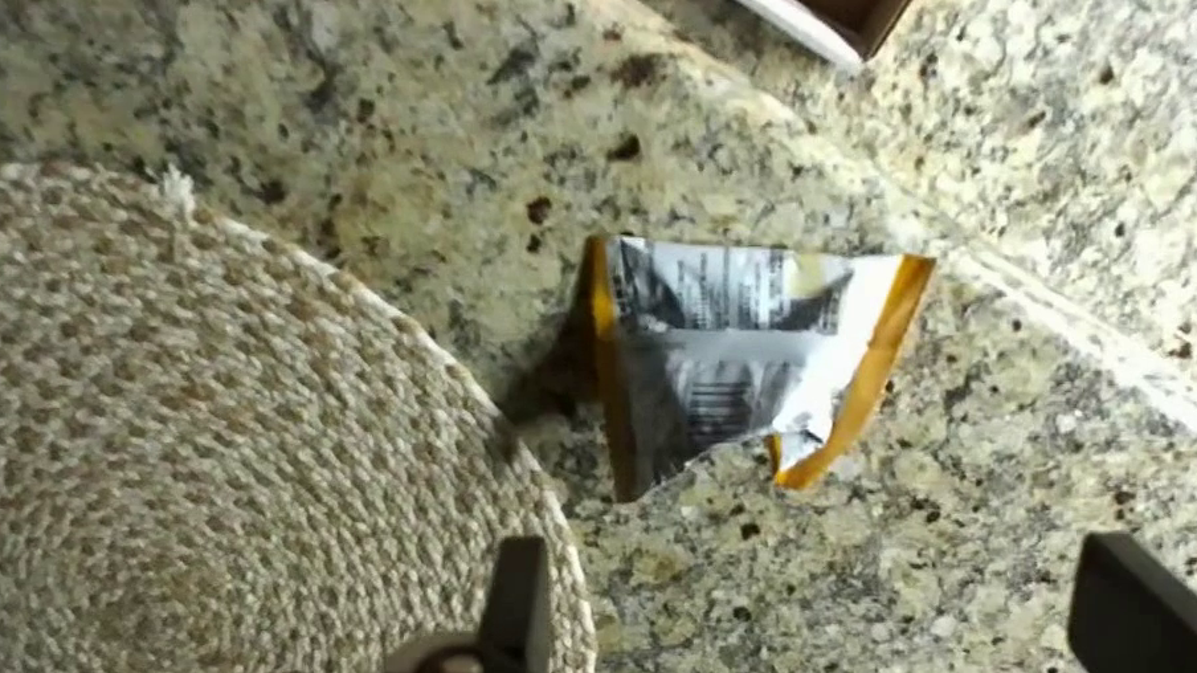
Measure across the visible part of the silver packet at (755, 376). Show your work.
Physical span: about 9.4 cm
Endpoints: (597, 366), (883, 384)
Span in pixels = sqrt((883 - 597)^2 + (384 - 366)^2) = 287 px
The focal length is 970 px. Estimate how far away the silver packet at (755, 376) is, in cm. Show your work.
Depth = focal length * physical span / span in pixels = 970 * 9.4 / 287 = 31.8 cm
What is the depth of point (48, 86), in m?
0.322
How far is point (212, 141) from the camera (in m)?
0.325
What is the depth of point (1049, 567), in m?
0.365
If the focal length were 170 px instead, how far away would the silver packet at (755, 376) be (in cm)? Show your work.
Depth = focal length * physical span / span in pixels = 170 * 9.4 / 287 = 5.6 cm
